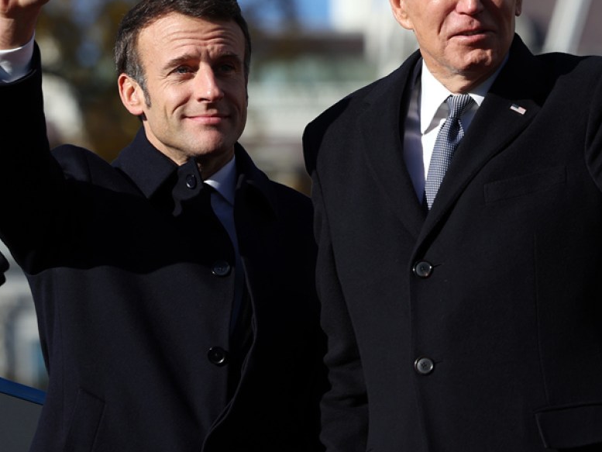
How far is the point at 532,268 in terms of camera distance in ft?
27.3

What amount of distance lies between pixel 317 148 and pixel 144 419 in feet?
2.23

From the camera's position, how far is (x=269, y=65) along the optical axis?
110 ft

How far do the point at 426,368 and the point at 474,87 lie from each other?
68 cm

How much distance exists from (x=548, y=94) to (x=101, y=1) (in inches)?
837

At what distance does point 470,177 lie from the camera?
8.49 metres

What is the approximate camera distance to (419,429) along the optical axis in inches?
329

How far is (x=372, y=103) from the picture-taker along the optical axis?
907 cm

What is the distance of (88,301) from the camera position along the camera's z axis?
9366 mm

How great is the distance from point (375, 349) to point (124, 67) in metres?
1.31

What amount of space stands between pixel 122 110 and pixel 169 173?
68.6 ft

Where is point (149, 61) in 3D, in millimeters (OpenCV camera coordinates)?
(-324, -353, 9423)

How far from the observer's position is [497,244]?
8.36 meters

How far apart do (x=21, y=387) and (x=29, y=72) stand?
1.29 meters

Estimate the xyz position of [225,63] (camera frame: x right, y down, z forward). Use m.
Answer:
(-0.16, -0.35, 9.35)

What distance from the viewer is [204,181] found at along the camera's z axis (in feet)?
31.7

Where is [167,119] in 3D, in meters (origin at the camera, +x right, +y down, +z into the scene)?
(-0.29, -0.23, 9.42)

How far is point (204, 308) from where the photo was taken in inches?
371
